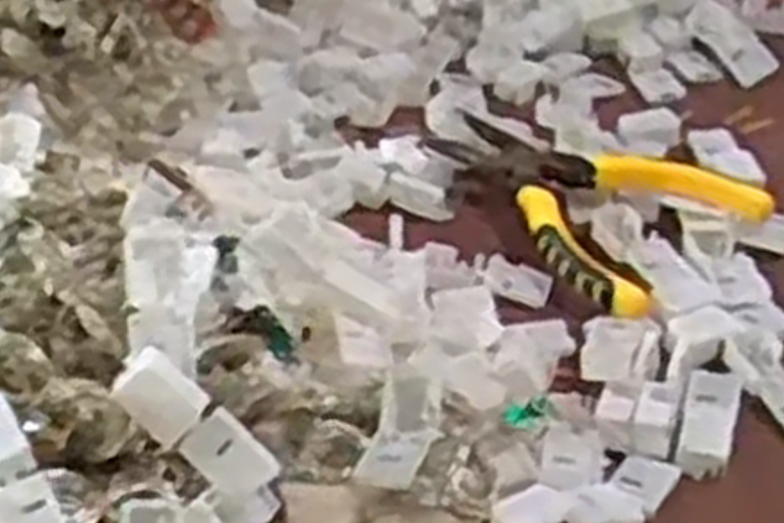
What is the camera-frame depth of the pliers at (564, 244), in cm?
64.4
